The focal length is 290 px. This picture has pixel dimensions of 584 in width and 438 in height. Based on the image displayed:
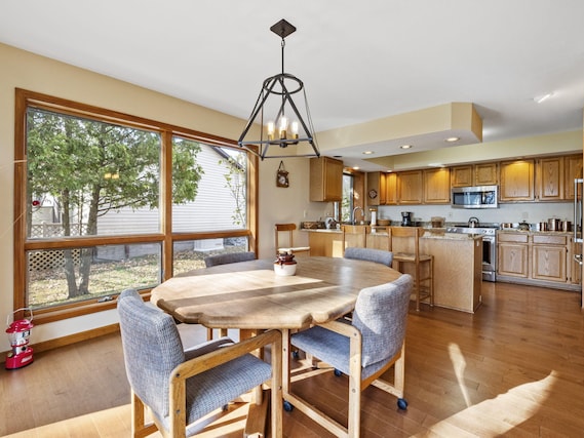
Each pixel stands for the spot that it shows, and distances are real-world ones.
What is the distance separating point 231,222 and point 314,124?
1.84 m

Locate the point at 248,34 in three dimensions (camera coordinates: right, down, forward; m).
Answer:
(-0.31, -1.34, 2.12)

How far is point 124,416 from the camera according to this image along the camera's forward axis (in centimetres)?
174

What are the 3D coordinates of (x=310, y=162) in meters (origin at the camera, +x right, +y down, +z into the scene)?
(0.33, -1.00, 5.14)

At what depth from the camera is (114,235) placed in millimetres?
2974

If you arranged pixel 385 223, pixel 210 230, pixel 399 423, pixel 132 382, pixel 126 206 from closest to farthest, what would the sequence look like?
pixel 132 382 → pixel 399 423 → pixel 126 206 → pixel 210 230 → pixel 385 223

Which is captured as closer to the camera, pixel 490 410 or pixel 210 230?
pixel 490 410

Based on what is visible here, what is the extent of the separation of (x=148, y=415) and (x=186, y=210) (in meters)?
2.31

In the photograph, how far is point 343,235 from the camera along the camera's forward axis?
4.48 metres

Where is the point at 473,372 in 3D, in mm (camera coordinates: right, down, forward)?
(1353, 1146, 2151)

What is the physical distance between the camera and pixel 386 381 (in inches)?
81.1

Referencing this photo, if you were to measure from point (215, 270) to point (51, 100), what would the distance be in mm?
2047

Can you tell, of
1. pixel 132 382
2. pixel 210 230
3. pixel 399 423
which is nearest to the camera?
pixel 132 382

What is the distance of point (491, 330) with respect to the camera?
2.92 metres

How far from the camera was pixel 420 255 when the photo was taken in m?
3.70

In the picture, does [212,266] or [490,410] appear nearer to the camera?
[490,410]

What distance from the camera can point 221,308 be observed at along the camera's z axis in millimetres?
1369

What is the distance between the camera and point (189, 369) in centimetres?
110

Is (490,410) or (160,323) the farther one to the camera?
(490,410)

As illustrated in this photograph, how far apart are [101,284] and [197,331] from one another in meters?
1.07

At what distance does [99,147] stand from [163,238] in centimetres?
110

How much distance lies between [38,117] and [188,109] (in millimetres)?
1388

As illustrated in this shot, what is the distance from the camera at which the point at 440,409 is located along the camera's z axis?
5.75ft
